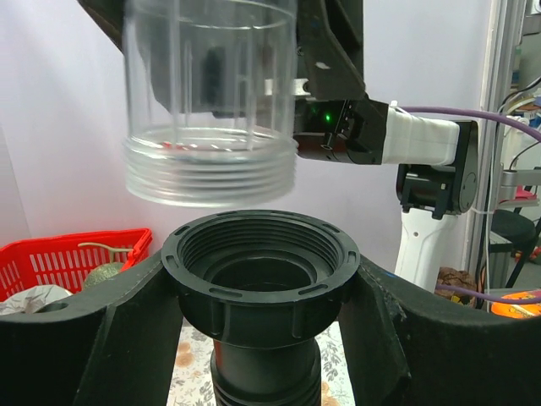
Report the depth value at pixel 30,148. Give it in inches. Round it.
About 29 in
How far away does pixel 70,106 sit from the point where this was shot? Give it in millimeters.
About 705 mm
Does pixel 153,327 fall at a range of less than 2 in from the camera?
No
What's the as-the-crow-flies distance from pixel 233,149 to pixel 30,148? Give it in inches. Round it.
About 33 in
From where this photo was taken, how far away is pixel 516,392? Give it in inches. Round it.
About 2 in
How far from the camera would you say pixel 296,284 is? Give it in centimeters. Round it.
About 14 cm
